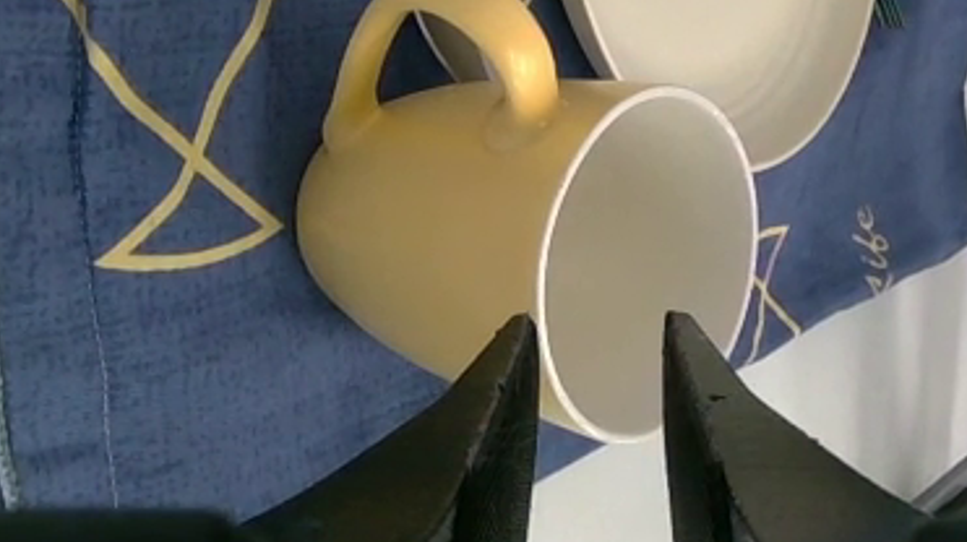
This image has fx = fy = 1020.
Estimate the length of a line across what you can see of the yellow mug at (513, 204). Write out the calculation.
Real size ≈ 11.5 cm
Edges: (331, 103), (739, 330)
Size in the image = √((739 - 331)² + (330 - 103)²) = 467 px
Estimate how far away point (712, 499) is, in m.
0.089
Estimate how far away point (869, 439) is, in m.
0.568
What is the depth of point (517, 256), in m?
0.203
